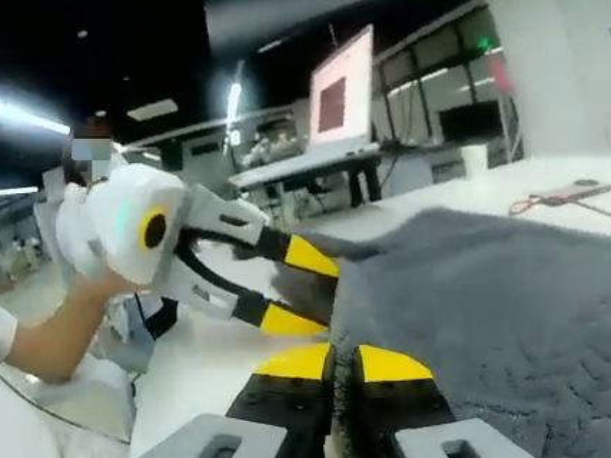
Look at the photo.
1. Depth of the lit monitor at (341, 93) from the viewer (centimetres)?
approximately 61.1 centimetres
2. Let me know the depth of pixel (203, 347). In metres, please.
approximately 0.245 metres
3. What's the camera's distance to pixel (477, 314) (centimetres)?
approximately 18.6 centimetres
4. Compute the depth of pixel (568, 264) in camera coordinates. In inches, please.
approximately 7.5 inches
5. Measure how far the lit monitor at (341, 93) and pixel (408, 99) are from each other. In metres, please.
approximately 4.411 metres
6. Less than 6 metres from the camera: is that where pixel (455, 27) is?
yes
